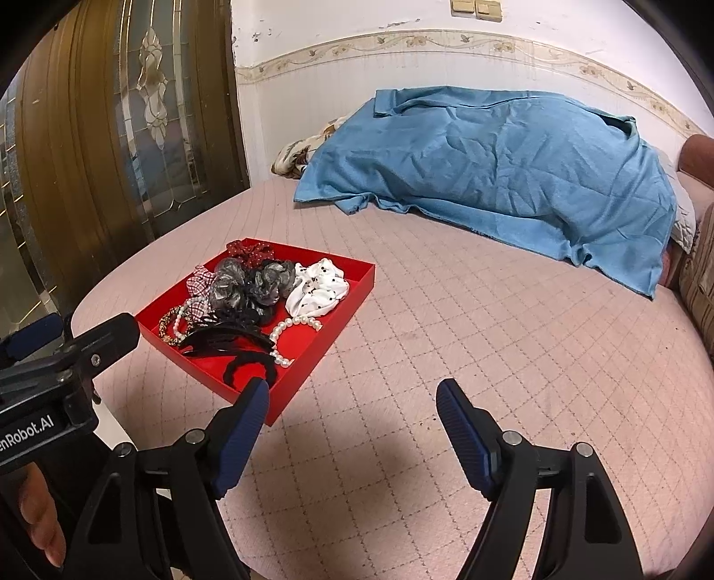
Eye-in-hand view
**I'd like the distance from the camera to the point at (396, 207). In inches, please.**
Its depth is about 25 inches.

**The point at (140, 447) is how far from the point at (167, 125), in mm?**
Somewhere around 1139 millimetres.

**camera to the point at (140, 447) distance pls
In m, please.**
Roughly 0.18 metres.

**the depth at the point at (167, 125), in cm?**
71 centimetres from the camera.

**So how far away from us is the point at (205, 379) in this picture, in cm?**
Around 22 centimetres.

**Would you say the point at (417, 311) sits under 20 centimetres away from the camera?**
No

